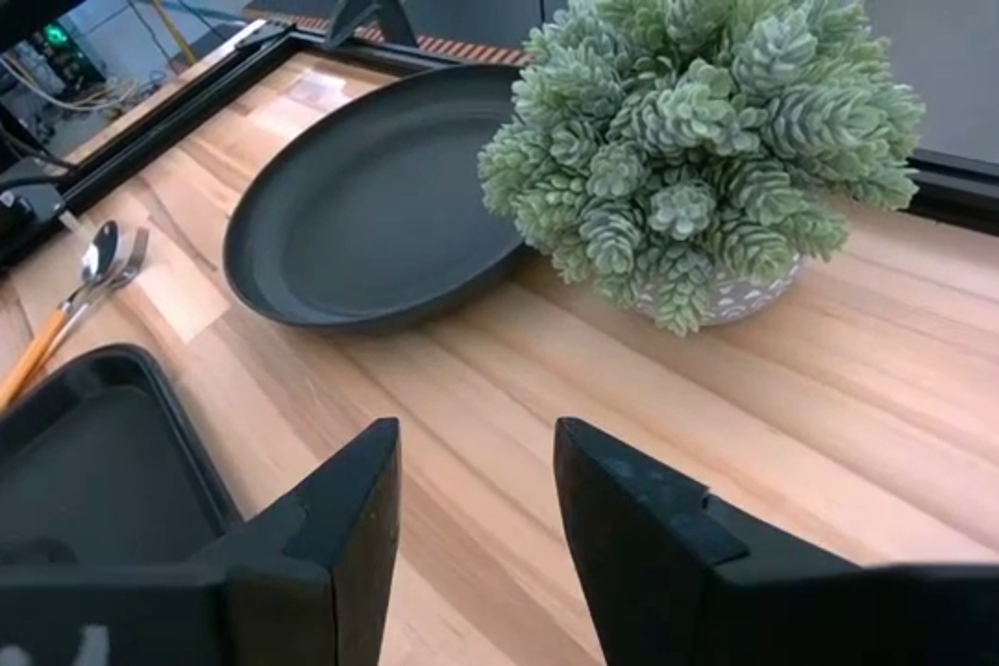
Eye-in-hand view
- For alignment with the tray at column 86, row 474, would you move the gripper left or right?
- Easy: left.
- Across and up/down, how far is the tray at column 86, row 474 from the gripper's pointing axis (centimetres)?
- The gripper should go 22.1 centimetres left and 15.0 centimetres down.
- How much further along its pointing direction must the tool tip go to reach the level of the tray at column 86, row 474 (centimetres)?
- Close to 21.5 centimetres.
